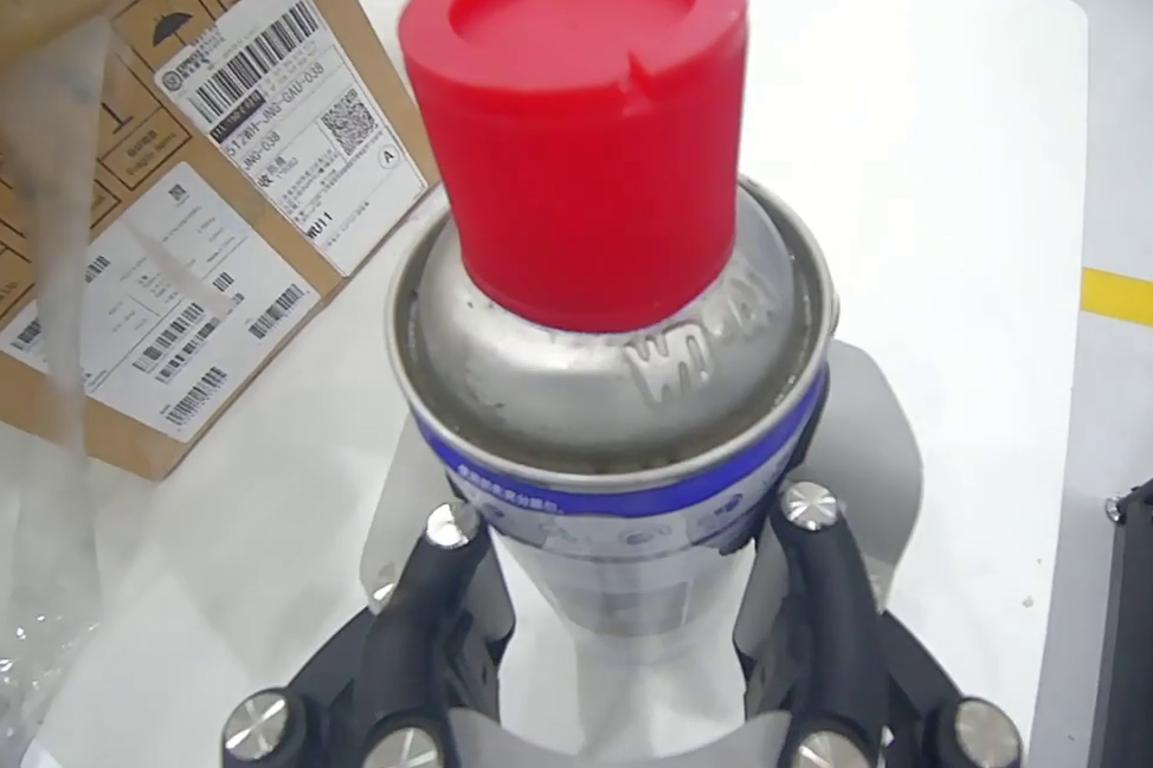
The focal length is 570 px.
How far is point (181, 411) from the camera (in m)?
0.27
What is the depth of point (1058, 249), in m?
0.25
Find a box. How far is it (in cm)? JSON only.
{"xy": [263, 144], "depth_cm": 25.2}
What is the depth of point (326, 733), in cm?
7.3
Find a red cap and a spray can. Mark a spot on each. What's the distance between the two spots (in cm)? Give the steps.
Red cap: pixel (579, 88), depth ~ 4.6 cm
Spray can: pixel (610, 330), depth ~ 6.7 cm
Difference across the image ~ 1.8 cm
Depth difference = 6.7 - 4.6 = 2.1 cm
Straight-line distance = sqrt(difference across the image**2 + depth difference**2) = sqrt(1.8**2 + 2.1**2) = 2.8 cm
